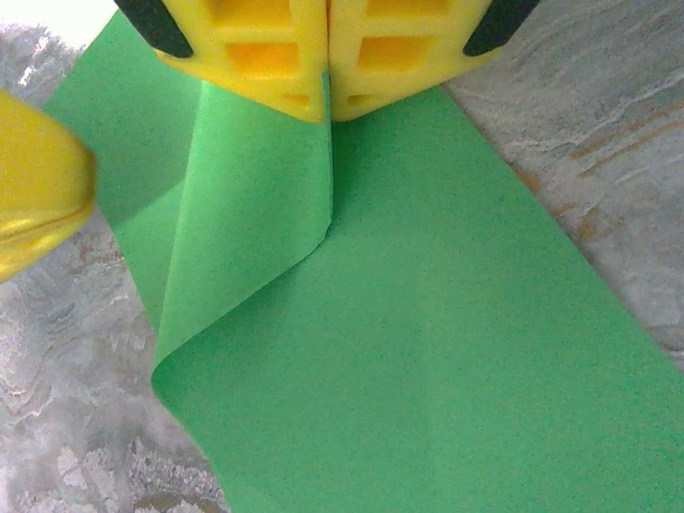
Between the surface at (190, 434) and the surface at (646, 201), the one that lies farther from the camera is the surface at (190, 434).
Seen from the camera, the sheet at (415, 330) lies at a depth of 83 mm.
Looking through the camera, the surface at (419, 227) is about 83 mm away.
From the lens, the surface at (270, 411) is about 98 mm away.
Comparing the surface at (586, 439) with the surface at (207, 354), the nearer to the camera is the surface at (586, 439).
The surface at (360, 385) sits 88 mm from the camera.
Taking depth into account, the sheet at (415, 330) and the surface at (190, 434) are 69 mm apart.
